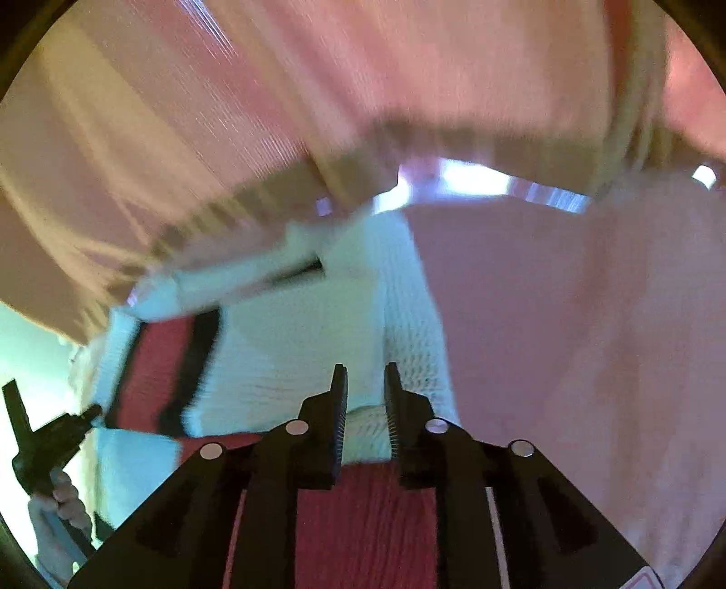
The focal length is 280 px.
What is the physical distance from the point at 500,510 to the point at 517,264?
217mm

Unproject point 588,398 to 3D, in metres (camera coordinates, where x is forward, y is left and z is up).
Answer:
(0.151, -0.170, -0.069)

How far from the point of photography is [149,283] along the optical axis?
0.35 meters

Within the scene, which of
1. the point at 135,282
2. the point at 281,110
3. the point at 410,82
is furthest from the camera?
the point at 135,282

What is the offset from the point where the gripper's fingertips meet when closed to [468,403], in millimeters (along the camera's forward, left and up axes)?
(59, -77, -35)

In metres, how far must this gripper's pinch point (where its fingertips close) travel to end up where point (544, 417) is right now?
0.14

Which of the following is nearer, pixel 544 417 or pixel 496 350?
pixel 544 417

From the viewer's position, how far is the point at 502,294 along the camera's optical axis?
0.715 feet

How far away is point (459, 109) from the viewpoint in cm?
15.0

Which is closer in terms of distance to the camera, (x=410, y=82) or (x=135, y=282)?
(x=410, y=82)

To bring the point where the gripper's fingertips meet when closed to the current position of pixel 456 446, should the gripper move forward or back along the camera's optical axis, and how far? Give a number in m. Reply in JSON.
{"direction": "back", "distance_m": 0.059}

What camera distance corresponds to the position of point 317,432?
81mm

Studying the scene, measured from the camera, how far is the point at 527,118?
0.450ft

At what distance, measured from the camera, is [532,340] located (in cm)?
19.1

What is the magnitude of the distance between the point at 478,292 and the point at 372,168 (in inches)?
5.48

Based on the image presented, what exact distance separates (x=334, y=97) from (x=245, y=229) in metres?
0.20

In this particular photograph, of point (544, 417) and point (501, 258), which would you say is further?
point (501, 258)

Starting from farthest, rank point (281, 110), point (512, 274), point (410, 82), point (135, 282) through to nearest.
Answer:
1. point (135, 282)
2. point (512, 274)
3. point (281, 110)
4. point (410, 82)

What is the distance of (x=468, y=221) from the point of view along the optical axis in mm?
261

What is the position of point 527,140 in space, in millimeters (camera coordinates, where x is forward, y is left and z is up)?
(155, -122, 124)

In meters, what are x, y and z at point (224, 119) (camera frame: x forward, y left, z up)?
(0.173, 0.115, 0.156)

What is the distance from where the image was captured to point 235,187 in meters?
0.24

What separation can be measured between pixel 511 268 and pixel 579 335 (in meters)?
0.09

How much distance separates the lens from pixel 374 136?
0.617 feet

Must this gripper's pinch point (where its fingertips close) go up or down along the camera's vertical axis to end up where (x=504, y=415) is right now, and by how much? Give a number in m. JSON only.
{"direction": "down", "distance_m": 0.043}

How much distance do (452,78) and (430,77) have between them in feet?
0.04

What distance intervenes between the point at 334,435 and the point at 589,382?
19.8cm
